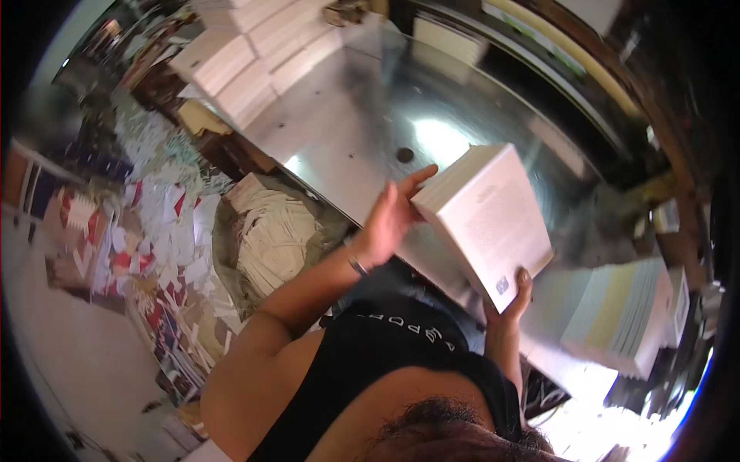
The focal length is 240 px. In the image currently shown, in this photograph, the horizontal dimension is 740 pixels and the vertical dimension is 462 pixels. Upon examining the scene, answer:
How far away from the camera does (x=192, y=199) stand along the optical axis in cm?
126.4

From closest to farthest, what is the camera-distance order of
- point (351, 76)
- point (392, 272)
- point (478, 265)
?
point (478, 265)
point (392, 272)
point (351, 76)

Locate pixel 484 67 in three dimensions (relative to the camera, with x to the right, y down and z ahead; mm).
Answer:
(412, -563, 594)

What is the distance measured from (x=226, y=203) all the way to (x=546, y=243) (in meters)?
0.946

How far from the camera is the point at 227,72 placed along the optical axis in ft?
1.176

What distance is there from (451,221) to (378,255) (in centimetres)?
12.4

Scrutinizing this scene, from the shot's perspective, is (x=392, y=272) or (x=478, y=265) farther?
(x=392, y=272)

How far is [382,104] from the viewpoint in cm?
77.5

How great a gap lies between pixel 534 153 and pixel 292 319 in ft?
2.188

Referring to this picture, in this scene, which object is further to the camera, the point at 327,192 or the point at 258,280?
the point at 327,192

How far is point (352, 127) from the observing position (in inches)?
32.81

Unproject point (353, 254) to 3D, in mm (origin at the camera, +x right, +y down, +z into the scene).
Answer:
(-14, 32, 332)

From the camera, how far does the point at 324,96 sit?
66.0 centimetres

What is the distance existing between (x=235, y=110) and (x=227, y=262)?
465 millimetres

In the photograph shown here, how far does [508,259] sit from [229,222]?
0.857 metres

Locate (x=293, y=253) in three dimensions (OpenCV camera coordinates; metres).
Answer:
(-0.214, 0.068, 0.711)

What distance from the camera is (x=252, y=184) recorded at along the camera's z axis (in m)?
0.853

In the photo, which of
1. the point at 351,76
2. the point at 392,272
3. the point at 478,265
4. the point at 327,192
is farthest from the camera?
the point at 327,192

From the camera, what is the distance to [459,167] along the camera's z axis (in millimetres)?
314

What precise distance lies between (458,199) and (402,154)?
282 mm

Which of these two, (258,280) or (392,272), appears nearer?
(392,272)

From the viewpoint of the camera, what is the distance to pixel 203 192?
1265 mm

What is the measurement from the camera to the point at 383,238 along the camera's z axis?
12.56 inches
